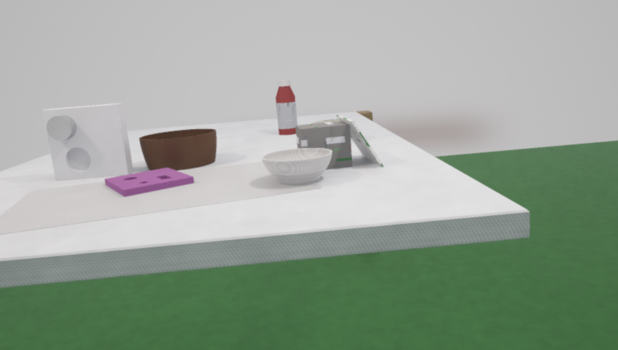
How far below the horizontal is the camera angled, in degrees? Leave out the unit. 12
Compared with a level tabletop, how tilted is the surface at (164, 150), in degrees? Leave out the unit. 84
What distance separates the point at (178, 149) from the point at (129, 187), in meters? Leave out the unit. 0.158
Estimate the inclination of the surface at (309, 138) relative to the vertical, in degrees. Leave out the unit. 0
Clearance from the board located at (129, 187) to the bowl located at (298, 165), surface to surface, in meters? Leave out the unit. 0.111
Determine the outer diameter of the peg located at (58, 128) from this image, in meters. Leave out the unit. 0.039
